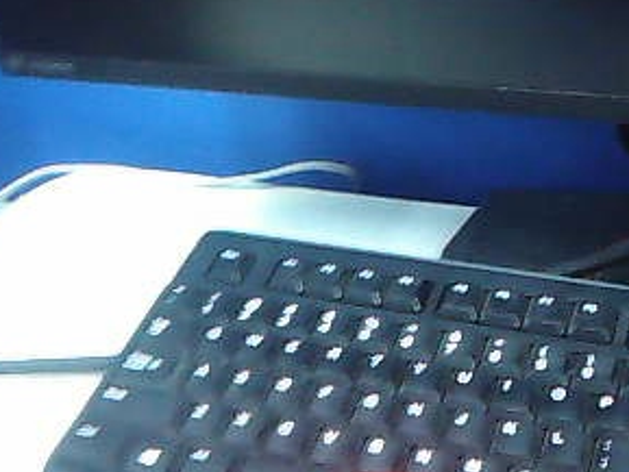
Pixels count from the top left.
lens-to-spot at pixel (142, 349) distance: 44 cm
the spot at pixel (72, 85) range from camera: 60 cm
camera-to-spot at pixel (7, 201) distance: 66 cm
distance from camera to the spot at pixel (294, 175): 58 cm
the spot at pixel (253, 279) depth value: 46 cm
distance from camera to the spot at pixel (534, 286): 42 cm
